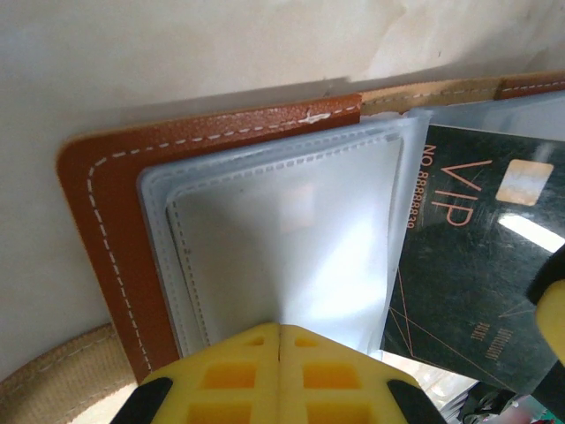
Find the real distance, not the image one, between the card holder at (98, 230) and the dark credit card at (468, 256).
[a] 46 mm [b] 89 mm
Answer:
b
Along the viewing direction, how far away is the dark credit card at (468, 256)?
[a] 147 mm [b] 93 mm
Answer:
b
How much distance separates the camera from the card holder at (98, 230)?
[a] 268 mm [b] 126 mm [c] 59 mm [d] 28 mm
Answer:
c
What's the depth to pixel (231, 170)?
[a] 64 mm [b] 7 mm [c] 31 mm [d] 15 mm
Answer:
a
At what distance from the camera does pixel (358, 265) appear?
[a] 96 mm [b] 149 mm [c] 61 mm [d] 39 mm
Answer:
a
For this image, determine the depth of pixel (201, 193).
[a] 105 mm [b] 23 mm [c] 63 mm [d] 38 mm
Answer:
c
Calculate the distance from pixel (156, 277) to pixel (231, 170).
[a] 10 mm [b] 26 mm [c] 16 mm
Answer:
b
